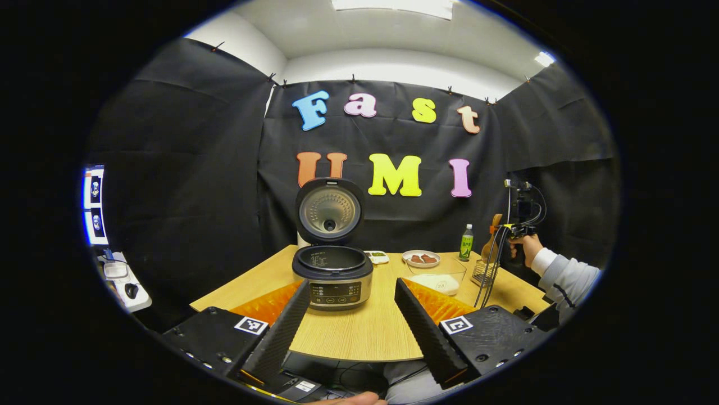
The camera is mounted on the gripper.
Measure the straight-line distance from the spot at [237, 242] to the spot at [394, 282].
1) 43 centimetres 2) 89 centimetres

2

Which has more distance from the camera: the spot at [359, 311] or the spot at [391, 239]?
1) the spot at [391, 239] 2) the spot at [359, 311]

1

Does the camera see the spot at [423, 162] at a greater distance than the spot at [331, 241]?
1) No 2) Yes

2

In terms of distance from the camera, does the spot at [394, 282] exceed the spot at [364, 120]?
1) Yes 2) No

2

